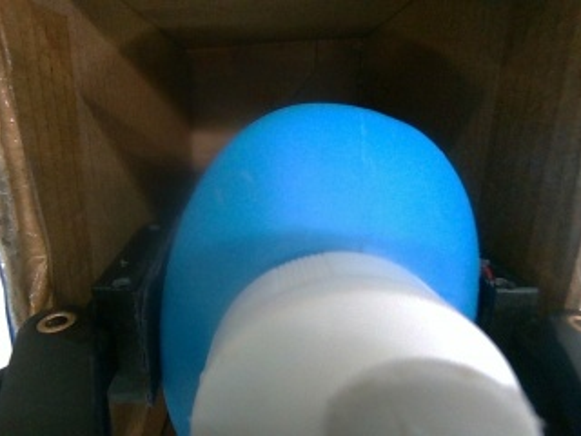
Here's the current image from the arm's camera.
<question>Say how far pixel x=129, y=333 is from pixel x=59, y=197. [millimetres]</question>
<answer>I'd say 27 mm.</answer>
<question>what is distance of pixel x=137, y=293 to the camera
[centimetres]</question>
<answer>6.6 cm or so.</answer>
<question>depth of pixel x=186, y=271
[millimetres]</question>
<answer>Depth: 69 mm.</answer>
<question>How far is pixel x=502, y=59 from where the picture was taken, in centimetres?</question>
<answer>7.7 cm or so.</answer>
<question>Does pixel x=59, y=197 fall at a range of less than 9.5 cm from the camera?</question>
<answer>Yes.</answer>
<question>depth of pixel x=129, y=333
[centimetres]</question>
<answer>6.7 cm, roughly.</answer>
